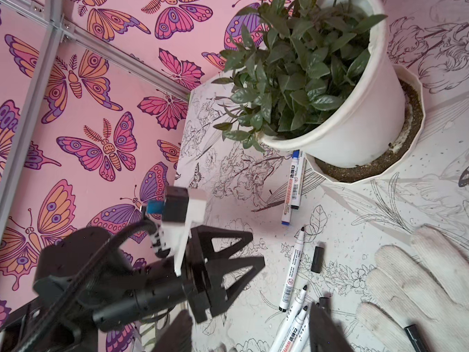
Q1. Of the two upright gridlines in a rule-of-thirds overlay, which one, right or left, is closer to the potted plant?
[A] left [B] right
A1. B

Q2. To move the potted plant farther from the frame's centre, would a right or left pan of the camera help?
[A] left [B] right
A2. A

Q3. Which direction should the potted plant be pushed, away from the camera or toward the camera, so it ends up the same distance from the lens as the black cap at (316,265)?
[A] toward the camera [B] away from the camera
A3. B

